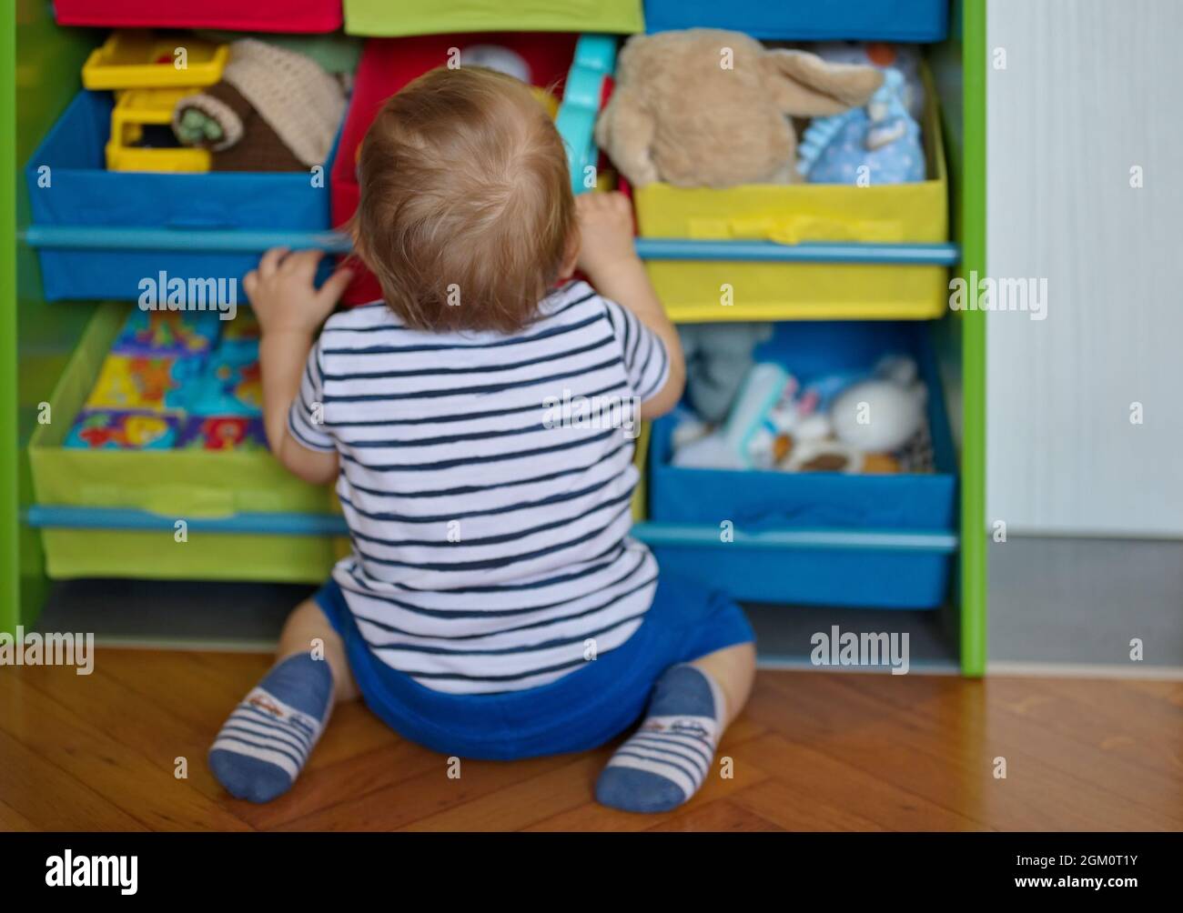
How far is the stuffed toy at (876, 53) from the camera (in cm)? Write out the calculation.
Edge pixels: (812, 44), (921, 114)
Real size ≈ 14.7 cm
Size in the image = √((921 − 812)² + (114 − 44)²) = 130 px
Focal length ≈ 1470 px
Depth = focal length × real size / size in the image = 1470 × 14.7 / 130 = 166.2 cm
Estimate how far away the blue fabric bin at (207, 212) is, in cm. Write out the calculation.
Edge pixels: (27, 196), (330, 196)
Real size ≈ 32.9 cm
Size in the image = 330 − 27 = 303 px
Depth = focal length × real size / size in the image = 1470 × 32.9 / 303 = 159.6 cm
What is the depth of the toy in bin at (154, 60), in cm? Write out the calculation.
Edge pixels: (86, 61), (226, 60)
Real size ≈ 16.2 cm
Size in the image = √((226 − 86)² + (61 − 60)²) = 140 px
Depth = focal length × real size / size in the image = 1470 × 16.2 / 140 = 170.1 cm
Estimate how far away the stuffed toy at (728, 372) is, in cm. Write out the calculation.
Edge pixels: (717, 323), (717, 426)
Real size ≈ 12.0 cm
Size in the image = 426 − 323 = 103 px
Depth = focal length × real size / size in the image = 1470 × 12.0 / 103 = 171.3 cm
